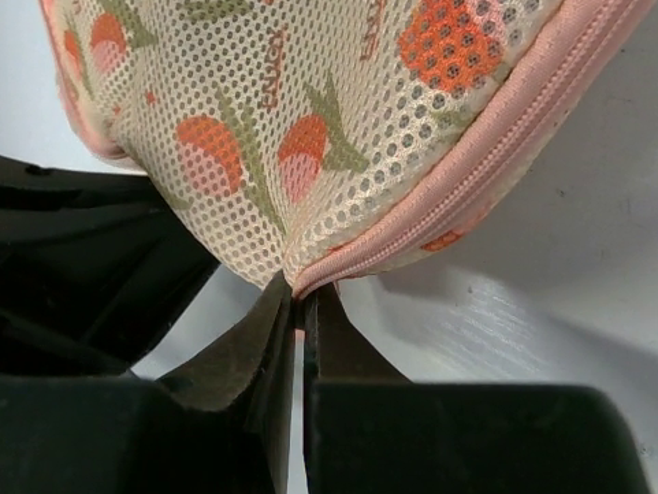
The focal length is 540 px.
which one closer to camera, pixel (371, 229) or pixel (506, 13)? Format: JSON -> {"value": "pixel (506, 13)"}
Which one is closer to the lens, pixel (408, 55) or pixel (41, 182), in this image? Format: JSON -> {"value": "pixel (408, 55)"}
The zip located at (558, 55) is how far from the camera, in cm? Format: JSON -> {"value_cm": 8.6}
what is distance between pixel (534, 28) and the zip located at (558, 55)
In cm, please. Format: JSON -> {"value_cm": 0.6}
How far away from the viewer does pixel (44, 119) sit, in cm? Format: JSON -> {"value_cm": 44.0}
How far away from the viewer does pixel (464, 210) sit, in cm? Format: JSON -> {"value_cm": 10.4}
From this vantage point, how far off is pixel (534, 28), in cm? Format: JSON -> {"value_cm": 8.7}
